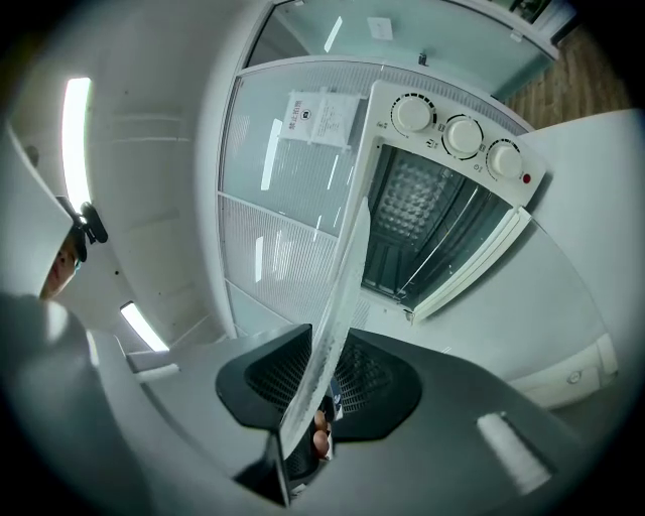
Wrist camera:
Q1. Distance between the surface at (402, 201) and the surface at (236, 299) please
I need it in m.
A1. Approx. 2.199 m

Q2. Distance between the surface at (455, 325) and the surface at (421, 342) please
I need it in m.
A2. Approx. 0.109 m

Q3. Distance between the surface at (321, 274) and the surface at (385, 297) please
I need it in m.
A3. Approx. 0.767 m

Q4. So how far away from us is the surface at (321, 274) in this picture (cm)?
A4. Approx. 110.9 cm

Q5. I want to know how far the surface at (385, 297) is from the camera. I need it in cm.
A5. Approx. 36.1 cm

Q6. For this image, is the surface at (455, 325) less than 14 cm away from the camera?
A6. Nope

